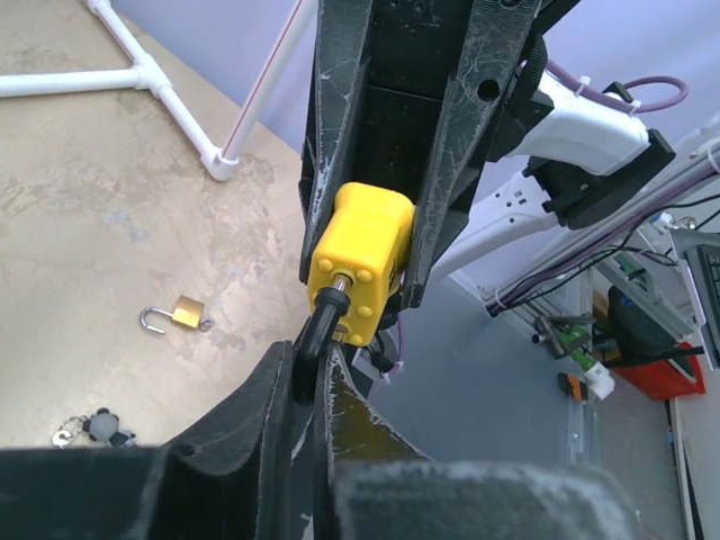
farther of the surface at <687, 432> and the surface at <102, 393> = surface at <687, 432>
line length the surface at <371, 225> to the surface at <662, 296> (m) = 1.38
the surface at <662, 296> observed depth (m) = 1.29
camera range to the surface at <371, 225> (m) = 0.15
